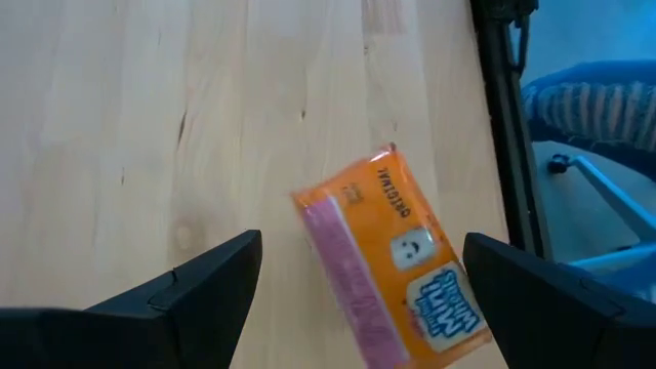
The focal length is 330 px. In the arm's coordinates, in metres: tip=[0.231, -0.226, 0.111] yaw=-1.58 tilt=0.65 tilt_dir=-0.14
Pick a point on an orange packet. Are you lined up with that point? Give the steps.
Orange packet: pixel (395, 272)
Where the gripper would land if lowered straight down: (361, 245)
Gap right in the picture ≈ 0.009 m
Gap up in the picture ≈ -0.009 m
Picture right, in the arm's axes = (cos(yaw), sin(yaw)) = (cos(-1.58), sin(-1.58)) = (-0.009, -1.000)
Picture up, in the arm's axes = (-sin(yaw), cos(yaw)) = (1.000, -0.009)
Move = gap right × picture right + gap up × picture up = 0.009 × (-0.009, -1.000) + (-0.009) × (1.000, -0.009) = (-0.009, -0.009) m
Target = tip + move = (0.231, -0.226) + (-0.009, -0.009) = (0.222, -0.235) m
Distance to move = √((-0.009)² + (-0.009)²) = 0.013 m
Lined up (within 0.02 m)? 0.013 < 0.02, so yes
